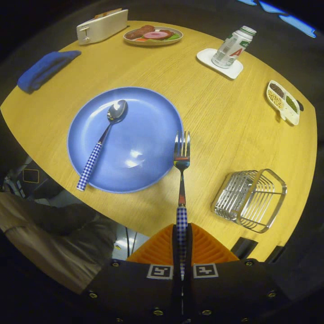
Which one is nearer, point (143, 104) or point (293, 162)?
point (143, 104)

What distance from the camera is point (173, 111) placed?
0.825 feet

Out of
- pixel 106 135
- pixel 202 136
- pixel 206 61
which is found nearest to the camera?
pixel 106 135

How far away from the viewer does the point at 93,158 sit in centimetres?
22.3

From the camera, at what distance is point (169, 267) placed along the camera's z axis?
63 mm

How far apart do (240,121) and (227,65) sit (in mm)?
211

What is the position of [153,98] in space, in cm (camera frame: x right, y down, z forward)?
(-2.0, -14.0, 25.8)

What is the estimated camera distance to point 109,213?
23.7cm

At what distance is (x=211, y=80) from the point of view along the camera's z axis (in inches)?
12.19

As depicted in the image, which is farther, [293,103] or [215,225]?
[293,103]

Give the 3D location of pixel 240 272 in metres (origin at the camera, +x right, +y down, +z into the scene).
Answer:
(0.039, 0.068, 0.048)

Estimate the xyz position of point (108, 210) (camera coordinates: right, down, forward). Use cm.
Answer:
(-9.8, 9.7, 23.7)

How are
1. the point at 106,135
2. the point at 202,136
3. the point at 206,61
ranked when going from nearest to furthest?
1. the point at 106,135
2. the point at 202,136
3. the point at 206,61

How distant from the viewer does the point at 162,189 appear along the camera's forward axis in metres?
0.25

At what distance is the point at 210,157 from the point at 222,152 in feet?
0.10

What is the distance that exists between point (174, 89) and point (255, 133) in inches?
8.82

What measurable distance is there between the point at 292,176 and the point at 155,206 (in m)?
0.37

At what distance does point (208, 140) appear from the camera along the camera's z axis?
0.28 m

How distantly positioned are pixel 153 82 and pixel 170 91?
4.9 cm

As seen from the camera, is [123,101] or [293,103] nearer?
[123,101]

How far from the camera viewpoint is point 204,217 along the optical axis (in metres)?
0.25

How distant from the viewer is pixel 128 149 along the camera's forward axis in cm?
25.6

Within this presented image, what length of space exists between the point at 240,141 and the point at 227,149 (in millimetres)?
43
